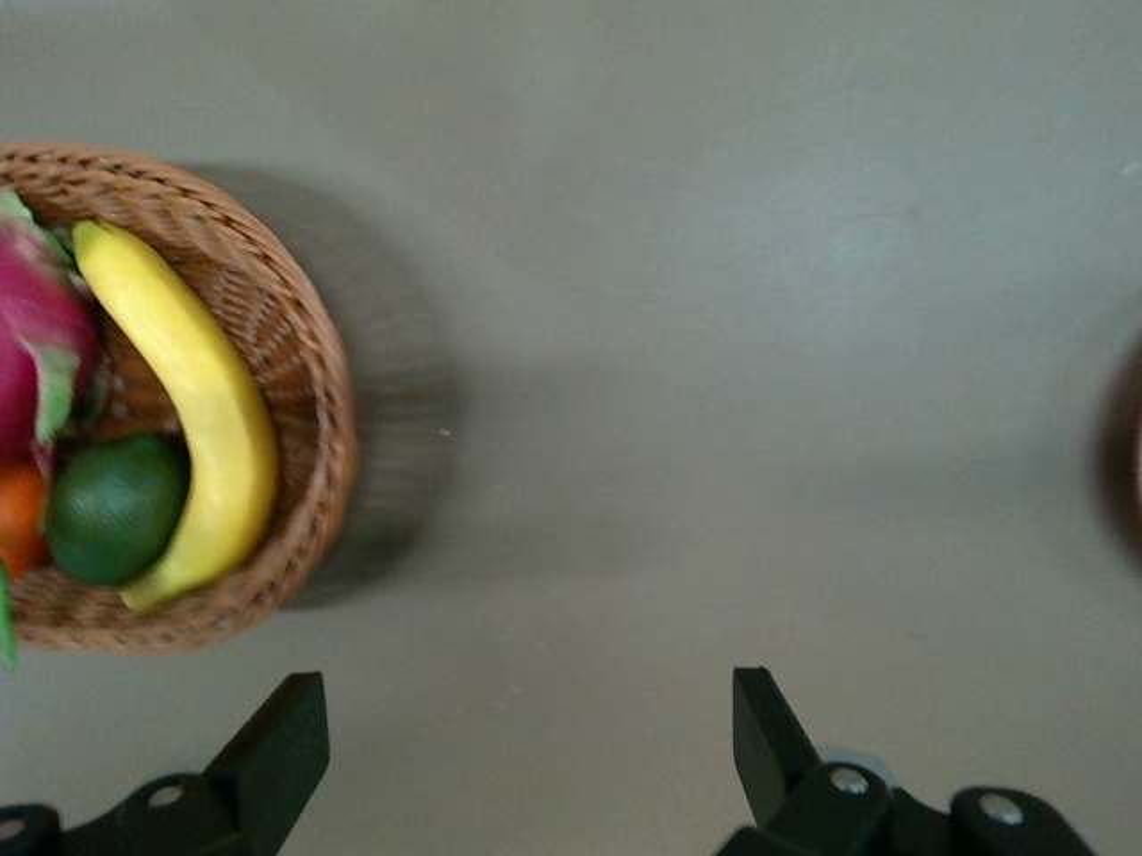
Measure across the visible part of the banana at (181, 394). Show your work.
True size ≈ 16.2 cm
Endpoints: (164, 261), (207, 583)
Apparent size = √((207 − 164)² + (583 − 261)²) = 325 px
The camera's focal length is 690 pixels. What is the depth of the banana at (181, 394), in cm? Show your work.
Distance from the camera = focal length × true size / apparent size = 690 × 16.2 / 325 = 34.4 cm
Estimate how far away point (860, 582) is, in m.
0.381
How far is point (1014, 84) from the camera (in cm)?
33.7
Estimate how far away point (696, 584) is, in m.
0.388
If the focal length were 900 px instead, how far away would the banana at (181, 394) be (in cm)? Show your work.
Distance from the camera = focal length × true size / apparent size = 900 × 16.2 / 325 = 44.9 cm
